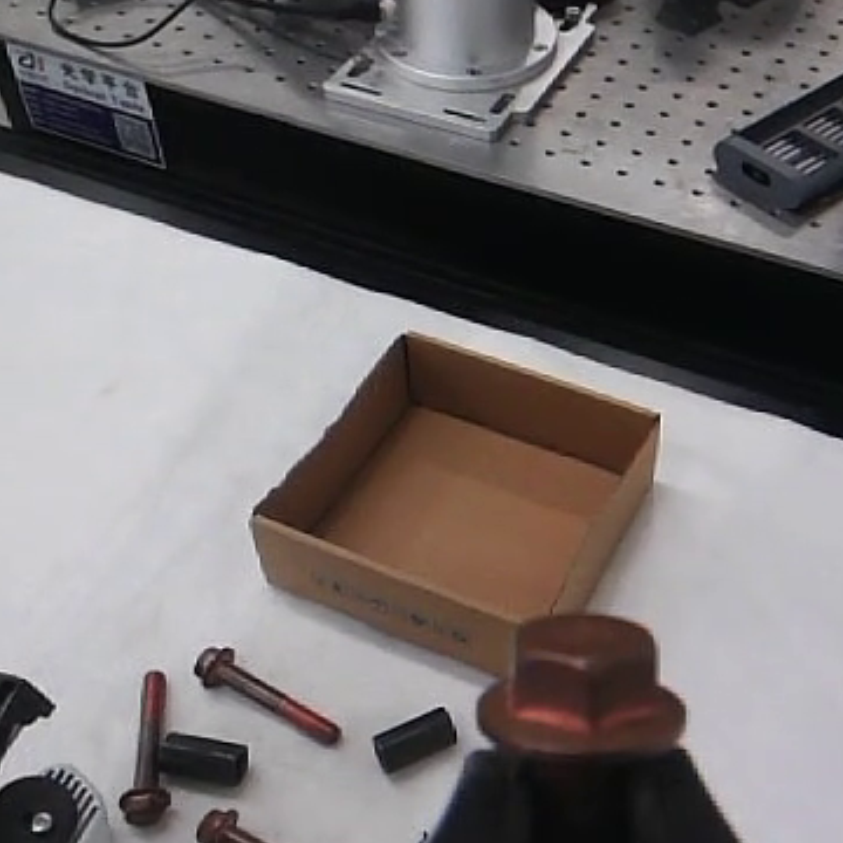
The span of the cardboard box at [396, 591] from edge to edge is 6.3 inches.
The cardboard box at [396, 591] is at a depth of 20.9 inches.
